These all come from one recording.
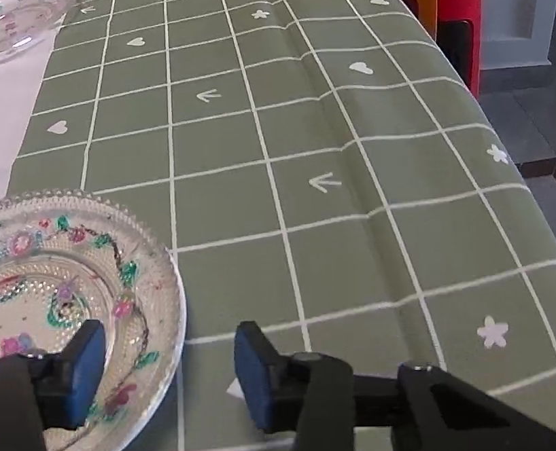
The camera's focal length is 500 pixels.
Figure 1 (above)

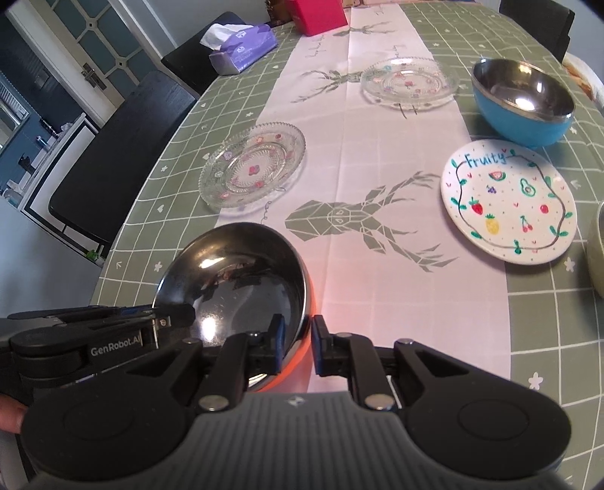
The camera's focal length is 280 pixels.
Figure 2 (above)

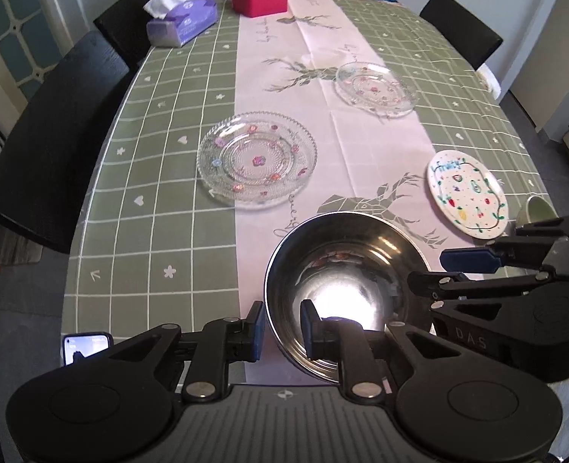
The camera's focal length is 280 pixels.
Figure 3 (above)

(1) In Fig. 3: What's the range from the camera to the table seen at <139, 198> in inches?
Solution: Maybe 12.9 in.
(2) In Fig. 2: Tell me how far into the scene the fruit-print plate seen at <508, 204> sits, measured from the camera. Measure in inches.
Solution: 8.1 in or so.
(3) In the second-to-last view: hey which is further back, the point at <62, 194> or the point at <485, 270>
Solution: The point at <62, 194> is deeper.
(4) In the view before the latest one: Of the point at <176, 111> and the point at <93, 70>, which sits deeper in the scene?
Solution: That would be the point at <93, 70>.
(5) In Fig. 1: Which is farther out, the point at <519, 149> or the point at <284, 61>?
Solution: The point at <519, 149> is deeper.
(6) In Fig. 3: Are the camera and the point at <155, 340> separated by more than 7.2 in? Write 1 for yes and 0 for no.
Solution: 0
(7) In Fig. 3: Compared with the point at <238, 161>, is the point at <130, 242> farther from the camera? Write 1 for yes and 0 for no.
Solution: 0
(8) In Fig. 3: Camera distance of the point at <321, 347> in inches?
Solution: Around 3.8 in.
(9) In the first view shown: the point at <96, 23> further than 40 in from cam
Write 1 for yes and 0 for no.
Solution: 0
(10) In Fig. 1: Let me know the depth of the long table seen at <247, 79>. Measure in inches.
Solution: I'd say 12.6 in.
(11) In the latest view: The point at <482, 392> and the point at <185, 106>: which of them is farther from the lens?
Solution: Farther: the point at <185, 106>
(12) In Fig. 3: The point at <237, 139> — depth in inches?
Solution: Depth: 14.7 in.
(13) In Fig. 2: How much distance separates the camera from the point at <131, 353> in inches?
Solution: Maybe 4.9 in.
